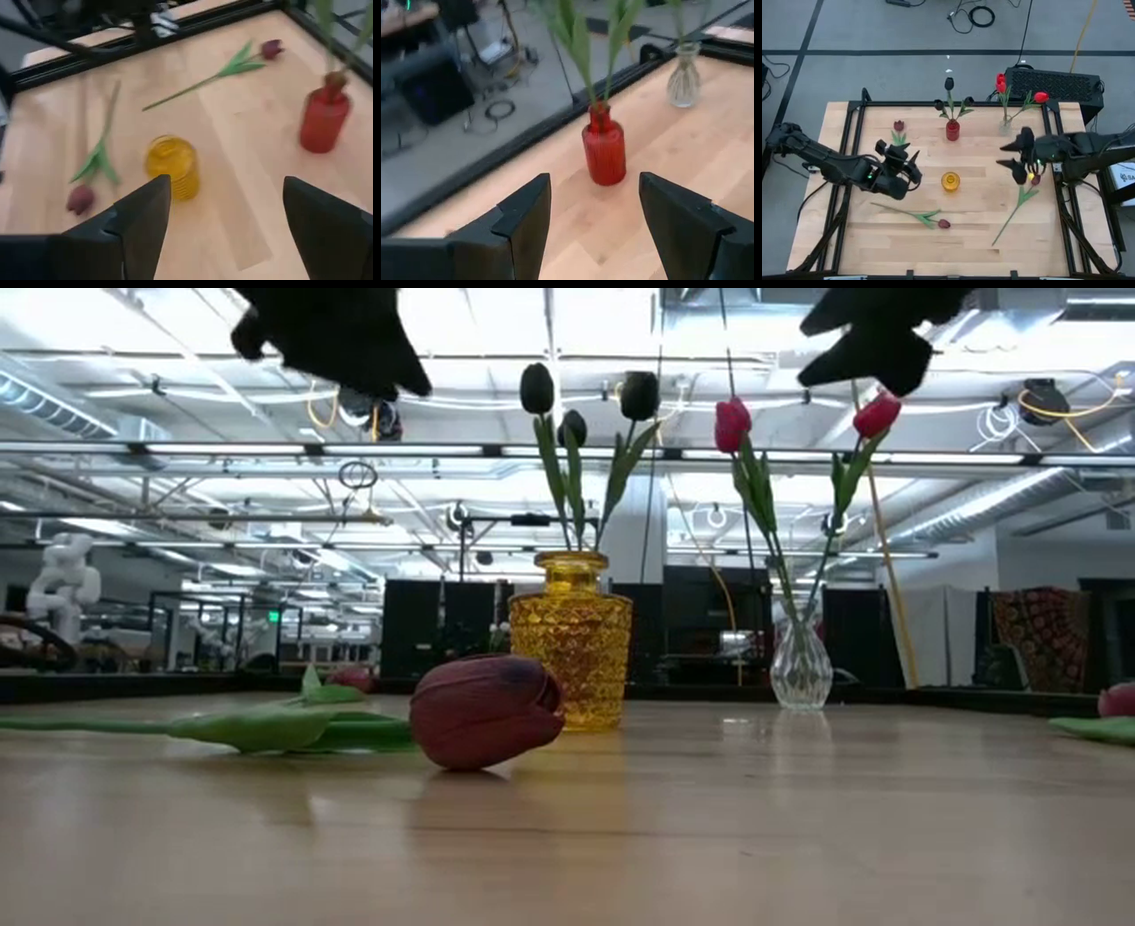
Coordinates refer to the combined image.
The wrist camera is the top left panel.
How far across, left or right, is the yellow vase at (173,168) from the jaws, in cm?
Approximately 5.2 centimetres left.

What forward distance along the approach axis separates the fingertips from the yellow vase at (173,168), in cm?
18.9 centimetres from the fingertips.

